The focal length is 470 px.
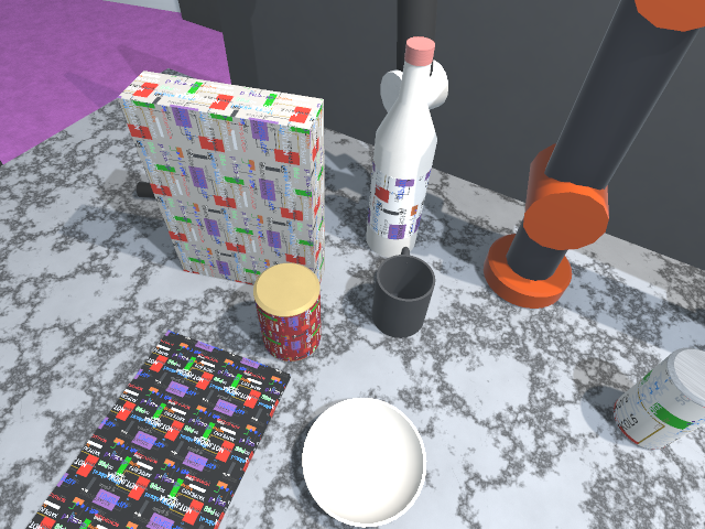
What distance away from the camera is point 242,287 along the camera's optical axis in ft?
2.124

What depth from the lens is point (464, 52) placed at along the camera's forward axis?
86.1cm

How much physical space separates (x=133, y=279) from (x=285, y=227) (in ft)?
0.849

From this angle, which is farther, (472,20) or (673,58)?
(472,20)

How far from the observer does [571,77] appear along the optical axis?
31.41 inches

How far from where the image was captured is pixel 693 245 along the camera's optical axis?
0.887 metres

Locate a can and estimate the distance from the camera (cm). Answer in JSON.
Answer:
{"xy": [664, 401], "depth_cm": 46.7}

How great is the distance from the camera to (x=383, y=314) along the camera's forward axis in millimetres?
580

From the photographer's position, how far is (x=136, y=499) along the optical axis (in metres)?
0.465

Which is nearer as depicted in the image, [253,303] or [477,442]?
[477,442]

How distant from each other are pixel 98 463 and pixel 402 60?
57.2 centimetres

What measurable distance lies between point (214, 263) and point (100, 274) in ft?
0.548

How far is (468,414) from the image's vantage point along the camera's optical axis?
0.545 meters

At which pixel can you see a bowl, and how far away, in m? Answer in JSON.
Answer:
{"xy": [364, 462], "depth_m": 0.502}

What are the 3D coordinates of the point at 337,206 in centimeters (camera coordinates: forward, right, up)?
(75.7, -2.4, 9.4)

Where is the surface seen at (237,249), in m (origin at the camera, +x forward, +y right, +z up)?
(0.594, -0.147, 0.019)

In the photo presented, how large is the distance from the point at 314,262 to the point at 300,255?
2.1 centimetres

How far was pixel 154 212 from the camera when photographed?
0.732 m

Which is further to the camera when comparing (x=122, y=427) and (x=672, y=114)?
(x=672, y=114)

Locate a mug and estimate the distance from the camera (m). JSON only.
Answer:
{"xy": [402, 284], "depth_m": 0.630}
